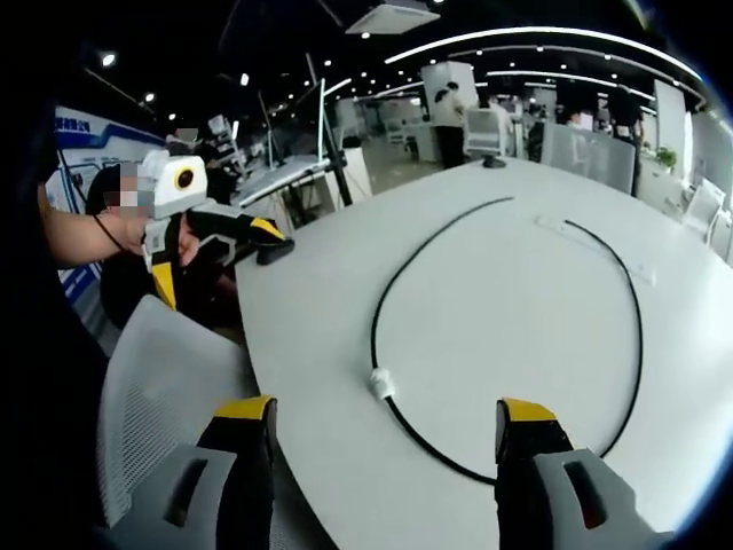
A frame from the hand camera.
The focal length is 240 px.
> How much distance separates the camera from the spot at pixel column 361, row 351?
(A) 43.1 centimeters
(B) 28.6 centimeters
B
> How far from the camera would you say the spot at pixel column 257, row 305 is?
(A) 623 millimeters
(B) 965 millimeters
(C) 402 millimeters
C
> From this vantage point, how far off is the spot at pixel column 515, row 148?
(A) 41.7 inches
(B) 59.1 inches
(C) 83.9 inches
C
